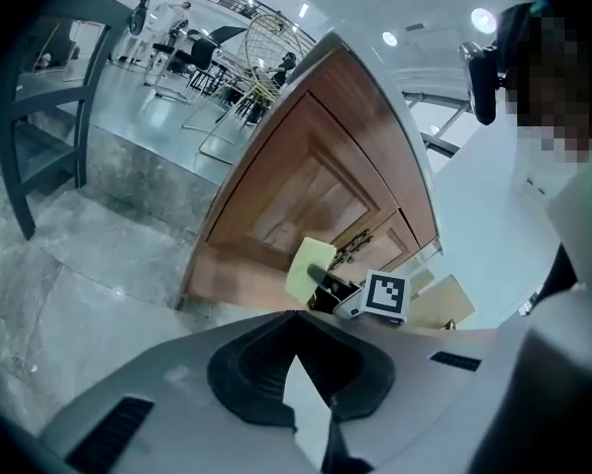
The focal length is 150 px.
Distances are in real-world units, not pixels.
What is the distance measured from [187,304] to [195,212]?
0.383 meters

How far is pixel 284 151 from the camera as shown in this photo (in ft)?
0.588

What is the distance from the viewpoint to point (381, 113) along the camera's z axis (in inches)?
6.13

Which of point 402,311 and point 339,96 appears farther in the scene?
point 402,311

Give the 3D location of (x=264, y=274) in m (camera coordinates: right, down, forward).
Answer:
(-0.134, 0.159, 0.629)

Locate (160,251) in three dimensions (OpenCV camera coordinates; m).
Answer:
(-0.548, 0.059, 0.493)

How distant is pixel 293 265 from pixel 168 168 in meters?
0.584

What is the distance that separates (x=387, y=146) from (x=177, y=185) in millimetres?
684

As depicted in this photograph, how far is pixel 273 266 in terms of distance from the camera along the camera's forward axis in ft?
1.106

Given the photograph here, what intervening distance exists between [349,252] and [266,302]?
38.4 cm

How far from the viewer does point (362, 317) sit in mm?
200

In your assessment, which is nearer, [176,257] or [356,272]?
[356,272]

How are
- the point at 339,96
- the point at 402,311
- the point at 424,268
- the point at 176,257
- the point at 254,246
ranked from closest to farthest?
the point at 339,96 < the point at 402,311 < the point at 254,246 < the point at 176,257 < the point at 424,268

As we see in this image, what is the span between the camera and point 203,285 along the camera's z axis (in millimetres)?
433

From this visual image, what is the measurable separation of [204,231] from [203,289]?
0.294 m

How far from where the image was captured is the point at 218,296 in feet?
1.480

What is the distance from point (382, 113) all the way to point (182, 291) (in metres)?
0.574

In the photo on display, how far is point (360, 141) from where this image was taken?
0.599 ft

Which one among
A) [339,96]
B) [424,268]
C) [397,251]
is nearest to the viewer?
[339,96]

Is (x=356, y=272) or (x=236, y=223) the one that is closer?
(x=236, y=223)

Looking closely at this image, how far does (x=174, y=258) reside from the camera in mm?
523

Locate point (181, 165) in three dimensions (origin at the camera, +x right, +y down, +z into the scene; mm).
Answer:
(-432, -272, 463)

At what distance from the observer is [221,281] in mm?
486
